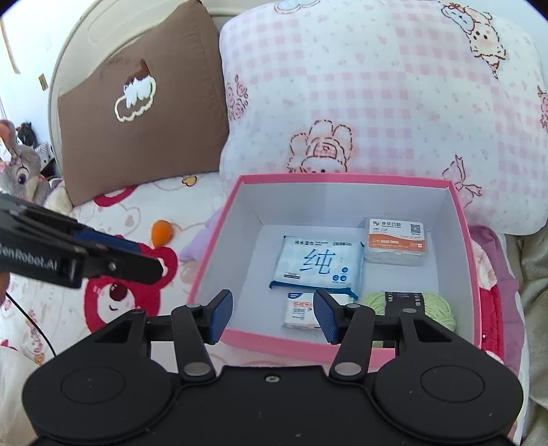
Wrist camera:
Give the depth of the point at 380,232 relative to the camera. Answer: 0.323 metres.
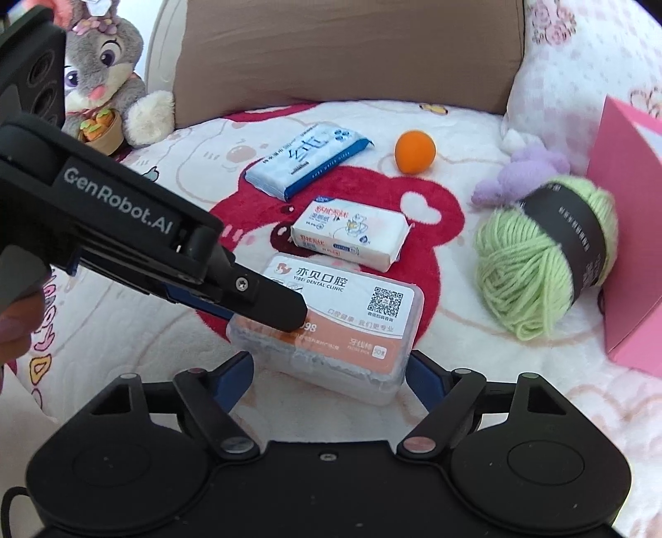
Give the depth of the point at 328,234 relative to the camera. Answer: 0.219 metres.
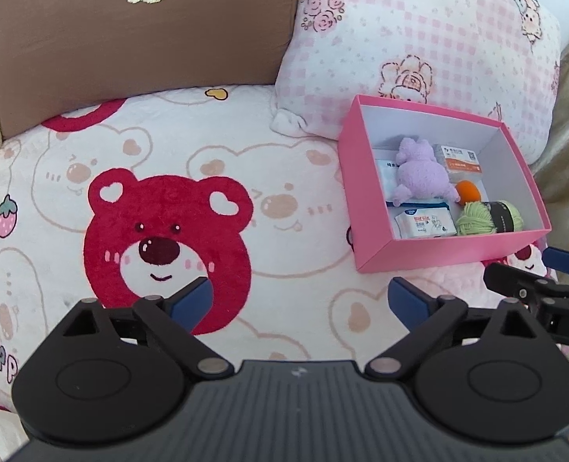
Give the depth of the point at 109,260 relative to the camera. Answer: 0.327 metres.
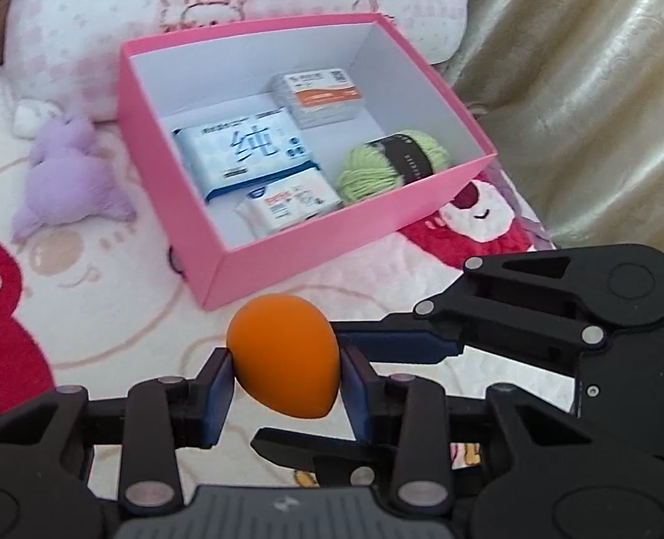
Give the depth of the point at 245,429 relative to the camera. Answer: 0.332 metres.
